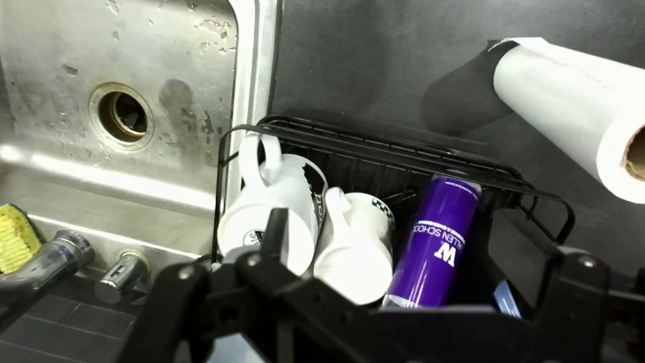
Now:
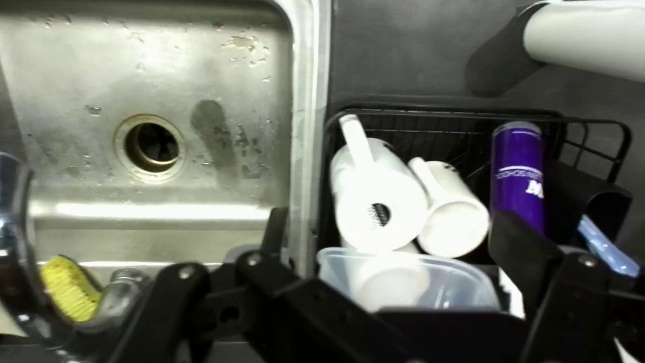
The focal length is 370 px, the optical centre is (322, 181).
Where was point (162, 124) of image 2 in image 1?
[133, 95]
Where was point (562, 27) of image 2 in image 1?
[519, 74]
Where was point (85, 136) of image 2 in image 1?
[61, 94]
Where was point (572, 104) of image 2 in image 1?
[544, 160]
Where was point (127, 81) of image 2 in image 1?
[102, 48]
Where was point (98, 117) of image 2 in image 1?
[74, 78]
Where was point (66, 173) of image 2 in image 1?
[43, 126]
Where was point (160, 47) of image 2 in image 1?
[135, 19]
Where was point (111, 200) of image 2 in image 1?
[81, 160]
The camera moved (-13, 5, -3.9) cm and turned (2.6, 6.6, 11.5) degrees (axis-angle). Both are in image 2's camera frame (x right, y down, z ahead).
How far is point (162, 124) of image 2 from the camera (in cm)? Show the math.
In image 1: (133, 95)
Lens distortion: small
Without the rotation = (133, 95) rotated by (-2.6, -6.6, -11.5) degrees = (65, 153)
Shift in x = 65 - 162 = -97 px
Pixels from centre = 65 - 322 = -257 px
Depth = (focal length · move right - pixels from centre · move ahead) / shift = (370 · (-13) - (-257) · (-3.9)) / (-97) = (-4810 - 1002.3) / (-97) = -5812.3 / (-97) = 59.9 cm
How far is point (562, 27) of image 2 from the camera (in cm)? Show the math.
In image 1: (519, 74)
Lens distortion: small
Without the rotation = (519, 74) rotated by (-2.6, -6.6, -11.5) degrees = (444, 66)
Shift in x = 444 - 562 = -118 px
Pixels from centre = 444 - 322 = 122 px
Depth = (focal length · move right - pixels from centre · move ahead) / shift = (370 · (-13) - 122 · (-3.9)) / (-118) = (-4810 - (-475.8)) / (-118) = -4334.2 / (-118) = 36.7 cm
